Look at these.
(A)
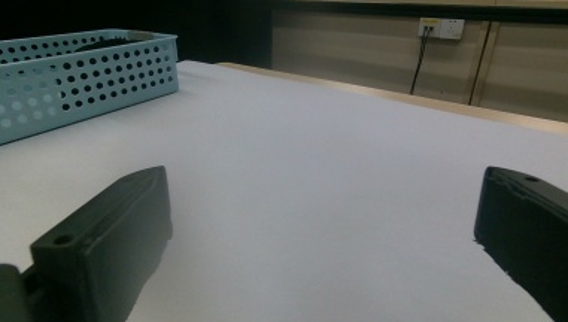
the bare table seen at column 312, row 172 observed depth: 298 millimetres
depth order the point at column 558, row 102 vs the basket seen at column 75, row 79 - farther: the point at column 558, row 102
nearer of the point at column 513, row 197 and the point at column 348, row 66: the point at column 513, row 197
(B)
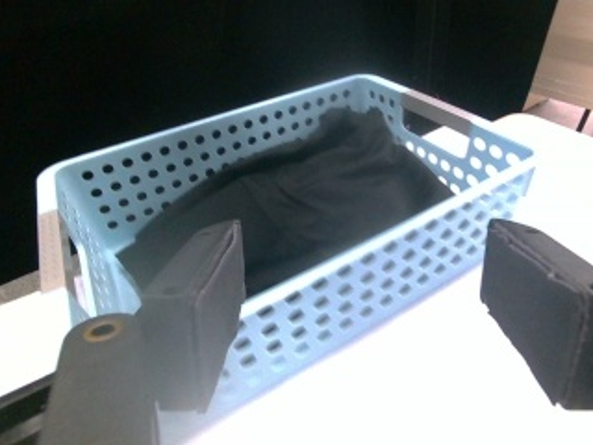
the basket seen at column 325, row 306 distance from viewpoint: 214 millimetres
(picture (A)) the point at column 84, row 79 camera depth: 399 millimetres
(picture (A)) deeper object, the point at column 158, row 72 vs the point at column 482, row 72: the point at column 482, row 72
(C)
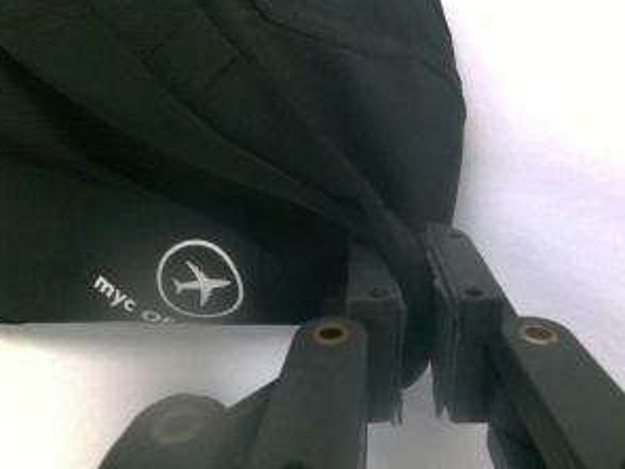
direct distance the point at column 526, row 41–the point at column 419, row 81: 87 millimetres
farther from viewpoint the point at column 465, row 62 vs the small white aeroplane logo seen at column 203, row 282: the point at column 465, row 62
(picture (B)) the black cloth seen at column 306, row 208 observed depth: 332 millimetres
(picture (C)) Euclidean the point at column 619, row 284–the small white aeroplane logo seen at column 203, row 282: 118 millimetres
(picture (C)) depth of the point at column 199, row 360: 134 millimetres
